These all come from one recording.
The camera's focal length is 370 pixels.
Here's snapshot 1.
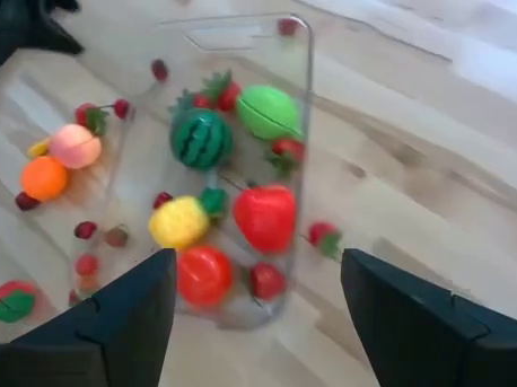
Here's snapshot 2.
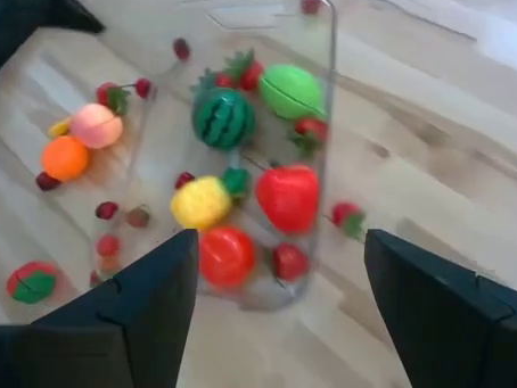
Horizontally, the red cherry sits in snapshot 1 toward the left.
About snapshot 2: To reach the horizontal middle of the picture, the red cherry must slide right.
